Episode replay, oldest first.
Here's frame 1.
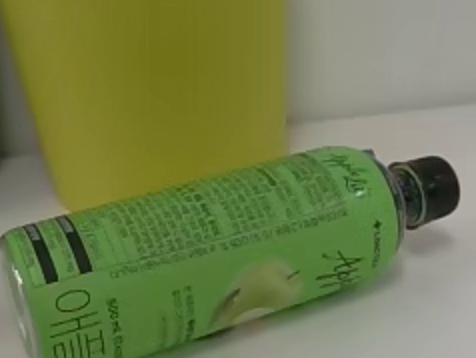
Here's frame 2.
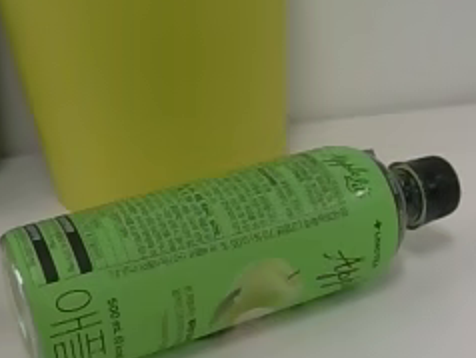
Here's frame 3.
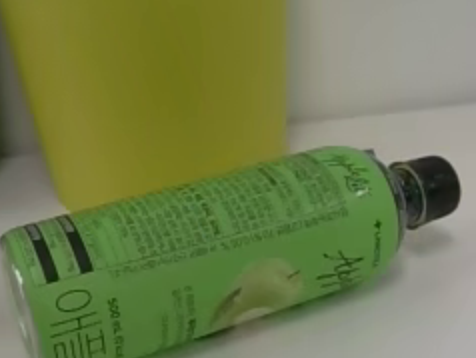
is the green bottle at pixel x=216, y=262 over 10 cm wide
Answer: no
